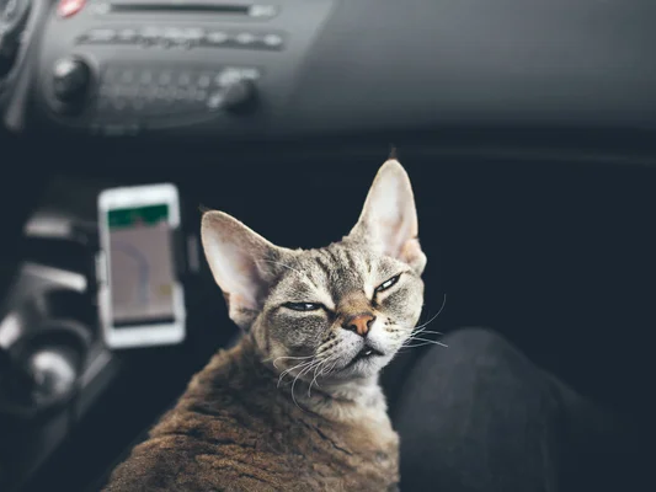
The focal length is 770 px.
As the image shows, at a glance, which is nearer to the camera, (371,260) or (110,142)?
(371,260)

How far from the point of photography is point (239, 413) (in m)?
0.58

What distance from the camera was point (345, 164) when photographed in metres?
0.81

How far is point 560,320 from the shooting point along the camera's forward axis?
77 cm

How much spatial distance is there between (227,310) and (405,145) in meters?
0.26

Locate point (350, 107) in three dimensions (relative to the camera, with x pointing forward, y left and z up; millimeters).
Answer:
(795, -23, 143)

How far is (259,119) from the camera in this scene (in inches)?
32.9

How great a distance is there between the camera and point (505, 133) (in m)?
0.73

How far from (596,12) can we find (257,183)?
15.5 inches

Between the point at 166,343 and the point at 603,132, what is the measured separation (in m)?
0.48

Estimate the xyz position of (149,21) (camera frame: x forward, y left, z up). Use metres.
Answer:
(0.89, 0.21, 0.26)

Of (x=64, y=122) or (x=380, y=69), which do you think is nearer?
(x=380, y=69)

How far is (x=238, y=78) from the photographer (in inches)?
32.8

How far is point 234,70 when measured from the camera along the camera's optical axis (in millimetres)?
837

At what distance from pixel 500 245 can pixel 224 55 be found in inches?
14.3

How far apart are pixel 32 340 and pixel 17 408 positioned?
105 millimetres

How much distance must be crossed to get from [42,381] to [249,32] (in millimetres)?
474

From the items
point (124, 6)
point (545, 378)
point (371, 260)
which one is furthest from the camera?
point (124, 6)

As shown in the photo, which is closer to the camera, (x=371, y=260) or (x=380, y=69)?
(x=371, y=260)

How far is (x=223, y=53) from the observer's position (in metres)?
0.85

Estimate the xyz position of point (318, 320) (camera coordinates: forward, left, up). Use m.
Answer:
(0.54, 0.01, -0.05)

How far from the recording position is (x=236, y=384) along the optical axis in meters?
0.59

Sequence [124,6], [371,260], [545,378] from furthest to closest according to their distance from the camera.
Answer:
[124,6] > [545,378] > [371,260]
